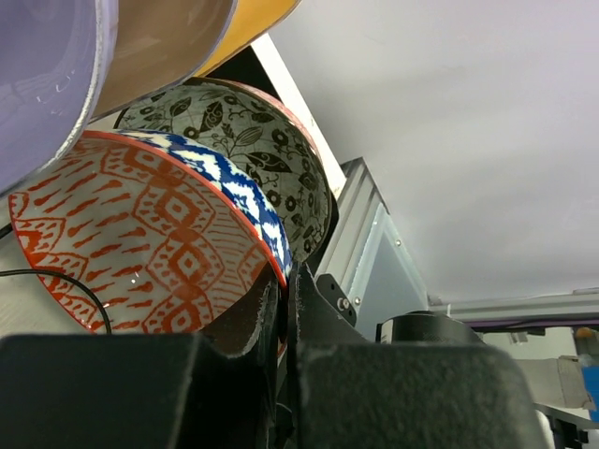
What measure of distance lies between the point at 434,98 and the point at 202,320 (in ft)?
1.192

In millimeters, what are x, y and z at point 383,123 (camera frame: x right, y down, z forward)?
(96, -129, 449)

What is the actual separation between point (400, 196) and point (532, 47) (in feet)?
0.733

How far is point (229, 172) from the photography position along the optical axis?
0.393 feet

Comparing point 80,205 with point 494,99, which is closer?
point 80,205

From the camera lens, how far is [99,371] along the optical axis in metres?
0.033

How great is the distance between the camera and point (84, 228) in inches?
6.23

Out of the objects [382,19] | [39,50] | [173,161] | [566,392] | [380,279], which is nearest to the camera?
[39,50]

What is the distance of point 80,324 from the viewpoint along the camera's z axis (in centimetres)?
16.2

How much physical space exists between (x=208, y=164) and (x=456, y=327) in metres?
0.179

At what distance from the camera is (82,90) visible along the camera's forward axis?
0.234ft

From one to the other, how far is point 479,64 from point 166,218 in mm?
362

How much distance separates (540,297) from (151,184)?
1.813ft

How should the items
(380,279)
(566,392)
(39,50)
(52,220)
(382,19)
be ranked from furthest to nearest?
1. (566,392)
2. (380,279)
3. (382,19)
4. (52,220)
5. (39,50)

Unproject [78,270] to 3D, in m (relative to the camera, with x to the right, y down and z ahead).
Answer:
(-0.101, 0.019, 0.161)

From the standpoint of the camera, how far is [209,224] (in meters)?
0.161

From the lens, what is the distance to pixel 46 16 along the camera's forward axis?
0.071 m

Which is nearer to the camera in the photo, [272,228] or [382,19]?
[272,228]

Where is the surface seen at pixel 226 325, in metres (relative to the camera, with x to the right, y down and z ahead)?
(-0.018, 0.022, 0.084)

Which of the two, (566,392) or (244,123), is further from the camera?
(566,392)

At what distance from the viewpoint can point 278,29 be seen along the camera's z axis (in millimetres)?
418

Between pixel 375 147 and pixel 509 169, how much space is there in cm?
16.1

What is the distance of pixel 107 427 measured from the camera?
0.030 metres
